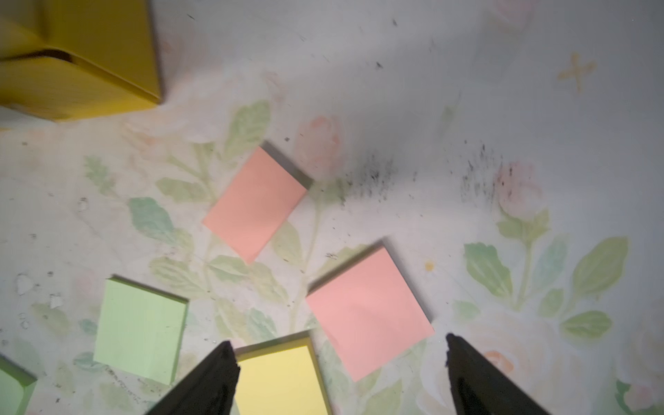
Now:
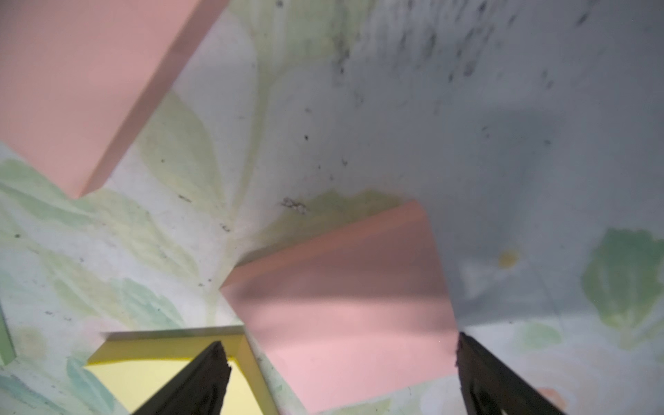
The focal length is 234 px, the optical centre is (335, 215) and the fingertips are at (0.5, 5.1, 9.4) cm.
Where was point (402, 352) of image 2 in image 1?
[393, 324]
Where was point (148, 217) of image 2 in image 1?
[269, 271]
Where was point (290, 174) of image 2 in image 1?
[328, 243]
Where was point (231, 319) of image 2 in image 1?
[302, 326]
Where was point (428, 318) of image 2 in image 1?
[403, 302]
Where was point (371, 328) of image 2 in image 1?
[373, 309]
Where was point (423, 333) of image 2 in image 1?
[403, 310]
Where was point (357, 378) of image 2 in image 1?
[373, 349]
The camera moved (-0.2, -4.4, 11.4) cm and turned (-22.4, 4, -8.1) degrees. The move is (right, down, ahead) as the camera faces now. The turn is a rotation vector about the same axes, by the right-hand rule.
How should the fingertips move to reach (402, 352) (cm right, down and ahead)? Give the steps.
Match in image 1: (393, 324)
Lens distortion: small
Without the rotation = (393, 324) rotated by (22.4, -4, 8.1) degrees = (363, 230)
Disparity in y = 230 - 352 = -122 px
Pixels from centre = 230 - 215 = 15 px
Depth = (focal length · move down - pixels from centre · move ahead) / disparity = (234 · (-4.4) - 15 · 11.4) / (-122) = (-1029.6 - 171) / (-122) = -1200.6 / (-122) = 9.8 cm
Right of the camera ≈ 2.8 cm
Down from the camera ≈ 5.4 cm
Offset = (right, down, depth) - fingertips = (2.8, 5.4, 9.8) - (0.5, 5.1, 9.4) = (2.3, 0.3, 0.4) cm
Between the fingers? maybe
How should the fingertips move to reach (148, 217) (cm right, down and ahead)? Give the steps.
Match in image 1: (269, 271)
Lens distortion: small
Without the rotation = (269, 271) rotated by (22.4, -4, 8.1) degrees = (251, 167)
Disparity in x = 251 - 148 = 103 px
Pixels from centre = 251 - 335 = -84 px
Depth = (focal length · move right - pixels from centre · move ahead) / disparity = (234 · (-0.2) - (-84) · 11.4) / 103 = (-46.8 - (-957.6)) / 103 = 910.8 / 103 = 8.8 cm
Right of the camera = (x - centre x) · depth / focal length = (148 - 335) · 8.8 / 234 = -7.0 cm
Down from the camera = (y - centre y) · depth / focal length = (217 - 215) · 8.8 / 234 = 0.1 cm
Offset = (right, down, depth) - fingertips = (-7.0, 0.1, 8.8) - (0.5, 5.1, 9.4) = (-7.5, -5.0, -0.6) cm
Between the fingers? no
